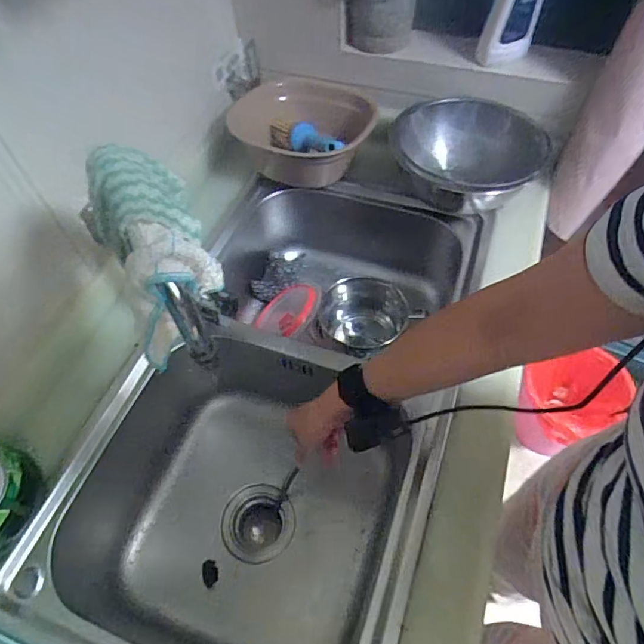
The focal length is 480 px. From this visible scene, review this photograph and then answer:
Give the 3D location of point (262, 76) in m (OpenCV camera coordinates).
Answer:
(-0.107, -0.440, 0.852)

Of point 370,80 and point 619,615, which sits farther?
point 370,80

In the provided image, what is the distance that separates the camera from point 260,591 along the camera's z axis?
0.700 m

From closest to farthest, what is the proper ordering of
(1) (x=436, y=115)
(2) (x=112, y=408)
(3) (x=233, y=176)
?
(2) (x=112, y=408), (1) (x=436, y=115), (3) (x=233, y=176)

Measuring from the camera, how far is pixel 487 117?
2.521 feet

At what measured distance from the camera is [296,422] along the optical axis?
0.611m

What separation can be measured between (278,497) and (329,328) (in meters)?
0.297

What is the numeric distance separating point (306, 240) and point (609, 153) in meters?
0.514

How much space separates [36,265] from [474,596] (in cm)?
64.2

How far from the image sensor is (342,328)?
847mm

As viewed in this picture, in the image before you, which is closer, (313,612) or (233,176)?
(313,612)

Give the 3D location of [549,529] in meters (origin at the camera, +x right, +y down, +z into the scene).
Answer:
(0.219, 0.199, 0.457)

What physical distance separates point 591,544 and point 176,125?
39.28 inches

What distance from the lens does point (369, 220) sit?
33.86 inches

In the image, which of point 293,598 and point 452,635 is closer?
point 452,635

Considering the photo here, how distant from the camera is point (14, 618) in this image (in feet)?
1.622

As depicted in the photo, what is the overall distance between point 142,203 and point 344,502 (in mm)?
546

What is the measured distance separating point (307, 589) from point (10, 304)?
571mm

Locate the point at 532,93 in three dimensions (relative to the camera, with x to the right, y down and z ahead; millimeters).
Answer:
(337, -366, 760)

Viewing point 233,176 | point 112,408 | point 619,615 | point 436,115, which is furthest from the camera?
point 233,176

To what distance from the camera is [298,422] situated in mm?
609

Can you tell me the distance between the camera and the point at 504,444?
0.529 m

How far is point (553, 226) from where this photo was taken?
0.804 m
